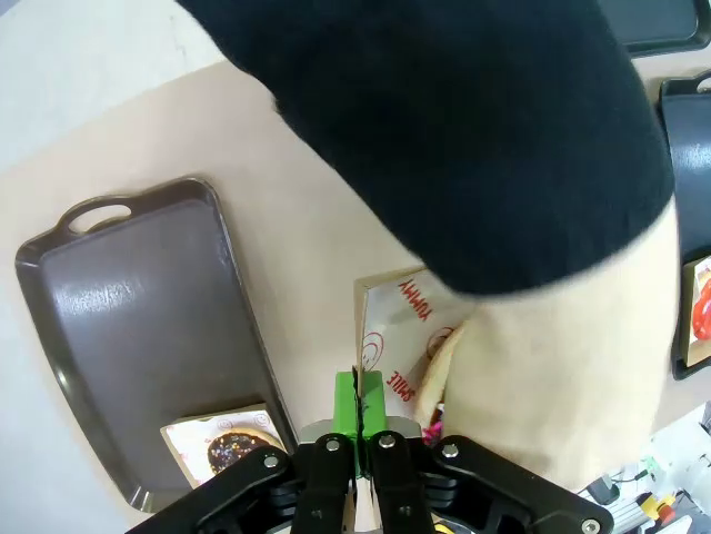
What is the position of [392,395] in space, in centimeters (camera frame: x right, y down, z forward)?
(1.5, 5.0, 15.8)

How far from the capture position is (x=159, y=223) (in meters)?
0.370

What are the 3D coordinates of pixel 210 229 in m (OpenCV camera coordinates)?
(-0.140, -0.041, 0.372)

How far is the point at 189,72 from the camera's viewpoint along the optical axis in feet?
1.108

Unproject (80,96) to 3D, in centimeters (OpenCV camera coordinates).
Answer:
(-30.1, -19.2, 33.8)

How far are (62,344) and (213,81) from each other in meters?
0.353

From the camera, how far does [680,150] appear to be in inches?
13.94

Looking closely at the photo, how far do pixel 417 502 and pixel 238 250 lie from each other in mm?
337

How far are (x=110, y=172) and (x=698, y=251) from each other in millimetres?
701

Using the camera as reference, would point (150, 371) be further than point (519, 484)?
Yes

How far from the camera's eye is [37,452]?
17.50 inches

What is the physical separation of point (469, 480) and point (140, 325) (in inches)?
15.87

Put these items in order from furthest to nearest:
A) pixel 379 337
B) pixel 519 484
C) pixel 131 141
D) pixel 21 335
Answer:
pixel 21 335, pixel 131 141, pixel 379 337, pixel 519 484

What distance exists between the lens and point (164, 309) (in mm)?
390

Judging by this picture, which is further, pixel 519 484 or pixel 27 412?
pixel 27 412

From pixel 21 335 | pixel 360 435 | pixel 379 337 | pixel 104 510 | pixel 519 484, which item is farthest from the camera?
pixel 104 510

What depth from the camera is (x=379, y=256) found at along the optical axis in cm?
38.3

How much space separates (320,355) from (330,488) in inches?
12.85

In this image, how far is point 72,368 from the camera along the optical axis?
1.320 ft

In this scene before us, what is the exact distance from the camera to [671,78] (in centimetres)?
31.6

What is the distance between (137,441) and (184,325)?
0.191 m

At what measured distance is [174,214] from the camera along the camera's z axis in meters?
0.368

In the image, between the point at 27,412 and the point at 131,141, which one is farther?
the point at 27,412
